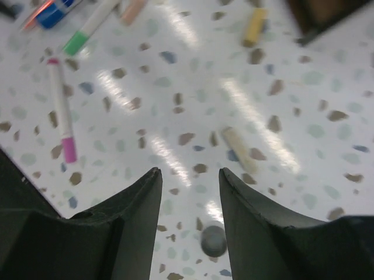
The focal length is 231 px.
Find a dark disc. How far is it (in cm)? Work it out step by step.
Location: (214, 240)
Opposite edges: (213, 225), (213, 256)
Span in pixels = 256 - 225 = 31 px
Real span: about 4.0 cm
Distance from the camera = focal length * real span / span in pixels = 231 * 4.0 / 31 = 29.8 cm
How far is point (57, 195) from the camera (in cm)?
29.2
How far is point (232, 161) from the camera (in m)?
0.269
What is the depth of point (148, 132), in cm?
27.2
